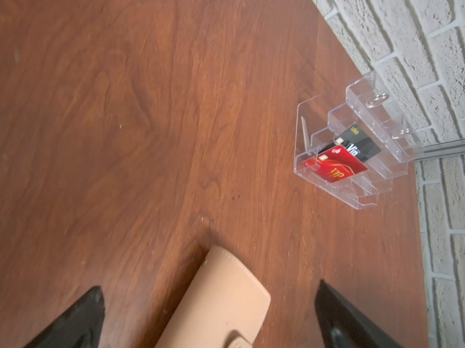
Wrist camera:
From the camera's perspective, does the hand sit right or left of the red VIP card at 337,168?
Left.
which way from the jaws is the black VIP card at 364,145 in the image, right or left?
Right.
If the gripper travels 160 mm the way it's pointing, do its fingertips stop short of the point level with the red VIP card at 337,168?
Yes.
